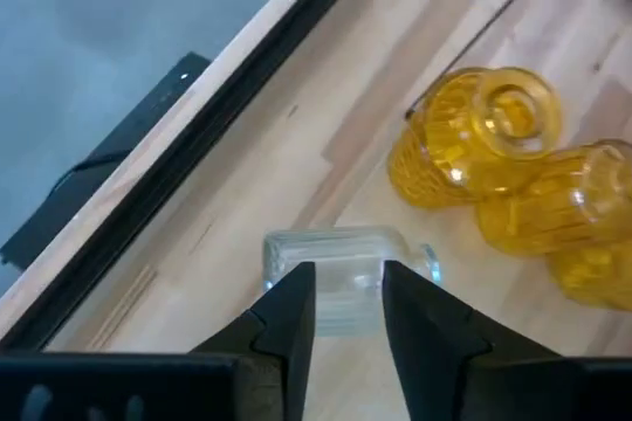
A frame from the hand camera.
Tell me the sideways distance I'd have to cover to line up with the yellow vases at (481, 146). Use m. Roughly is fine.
0.06 right
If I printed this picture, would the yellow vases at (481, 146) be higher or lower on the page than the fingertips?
higher
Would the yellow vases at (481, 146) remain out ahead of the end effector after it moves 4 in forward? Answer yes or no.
no
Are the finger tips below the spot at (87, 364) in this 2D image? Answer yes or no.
no
